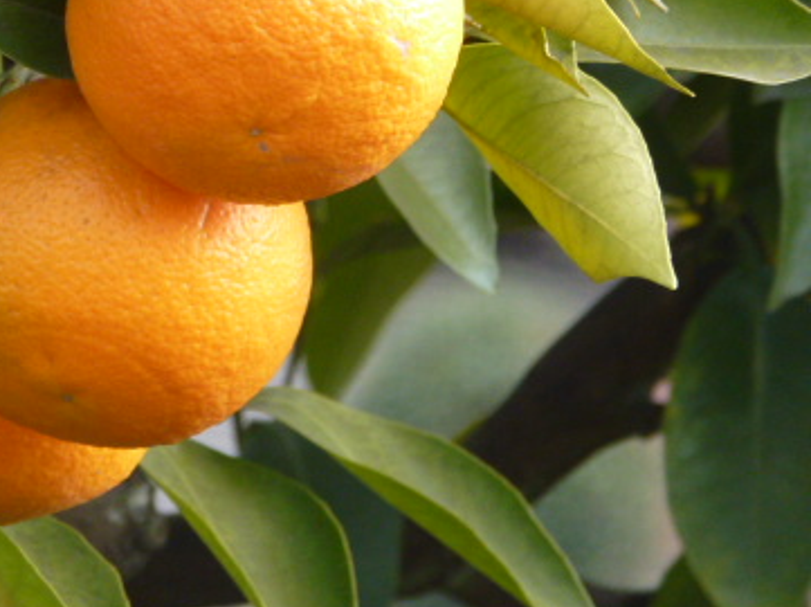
Which is farther out, the orange @ <102, 282> or the green leaf @ <450, 504>?
The green leaf.

How far into the scene is the sunlit leaf @ <567, 162>, counting from the camera in mm?
498 millimetres.

Looking at this photo, what's the depth of pixel <329, 97> in mm?
444 millimetres.

From this vantage point, how far off is pixel <7, 160> in mm?
475 millimetres.

What's the length of the vector from the sunlit leaf @ <567, 162> to the green leaf @ <450, 504> in mm?
141 millimetres.

Camera-to-pixel <28, 347> range in mm?
475 millimetres.

What distance separates pixel <241, 32> from the camera in mm?
440 millimetres.

